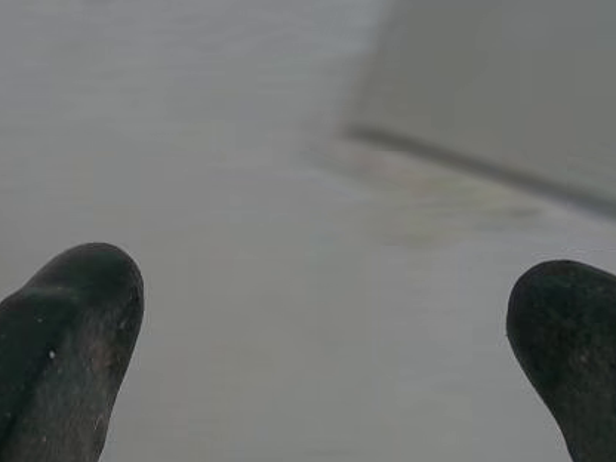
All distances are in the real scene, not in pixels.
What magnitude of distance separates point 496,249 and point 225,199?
134 mm

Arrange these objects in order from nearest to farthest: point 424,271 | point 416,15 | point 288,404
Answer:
point 416,15
point 424,271
point 288,404

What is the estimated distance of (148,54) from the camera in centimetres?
26.7

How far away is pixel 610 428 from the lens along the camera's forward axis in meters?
0.078

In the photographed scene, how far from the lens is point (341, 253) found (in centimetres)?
30.5

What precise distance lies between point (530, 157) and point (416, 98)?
0.190ft

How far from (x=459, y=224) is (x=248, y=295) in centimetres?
11.6

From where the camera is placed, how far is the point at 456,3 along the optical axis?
24.3 centimetres

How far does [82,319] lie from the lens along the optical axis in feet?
0.244

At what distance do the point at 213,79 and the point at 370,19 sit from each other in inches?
2.90

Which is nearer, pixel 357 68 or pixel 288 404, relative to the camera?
pixel 357 68

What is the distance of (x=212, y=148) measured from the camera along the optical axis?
28.5 cm

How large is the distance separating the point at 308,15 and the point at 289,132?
0.052 metres

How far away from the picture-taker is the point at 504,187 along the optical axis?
0.279 metres

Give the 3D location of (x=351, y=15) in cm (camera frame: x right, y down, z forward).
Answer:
(1.8, -9.0, 25.0)

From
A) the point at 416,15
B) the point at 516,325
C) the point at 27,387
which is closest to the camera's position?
the point at 27,387

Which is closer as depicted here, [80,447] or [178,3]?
[80,447]

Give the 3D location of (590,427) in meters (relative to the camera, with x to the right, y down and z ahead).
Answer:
(0.038, 0.027, 0.083)

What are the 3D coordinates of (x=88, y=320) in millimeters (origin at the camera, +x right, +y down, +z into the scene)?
(-28, 11, 76)

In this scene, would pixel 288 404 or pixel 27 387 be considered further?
pixel 288 404

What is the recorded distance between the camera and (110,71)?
0.893 ft

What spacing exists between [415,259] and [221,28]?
14.3 cm

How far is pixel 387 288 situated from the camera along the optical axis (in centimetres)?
31.2
